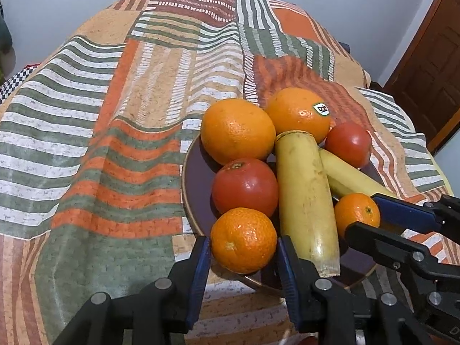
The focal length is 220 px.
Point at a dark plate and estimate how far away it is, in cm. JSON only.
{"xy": [200, 168], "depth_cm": 17.2}
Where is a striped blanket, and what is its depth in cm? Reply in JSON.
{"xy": [69, 207], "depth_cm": 12.3}
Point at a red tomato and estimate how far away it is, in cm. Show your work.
Location: (246, 181)
Endpoints: (212, 184), (277, 188)
Size in pixels = √((277 - 212)² + (188 - 184)²) = 65 px
Actual size ≈ 4.2 cm
Distance = focal length · actual size / size in pixels = 220 · 4.2 / 65 = 14.2 cm
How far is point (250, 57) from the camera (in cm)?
29.8
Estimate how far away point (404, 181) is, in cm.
24.4
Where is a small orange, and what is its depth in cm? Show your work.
Location: (244, 237)
Endpoints: (213, 225), (272, 255)
Size in pixels = √((272 - 213)² + (255 - 225)²) = 66 px
Actual size ≈ 3.5 cm
Distance = focal length · actual size / size in pixels = 220 · 3.5 / 66 = 11.7 cm
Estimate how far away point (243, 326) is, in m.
0.121
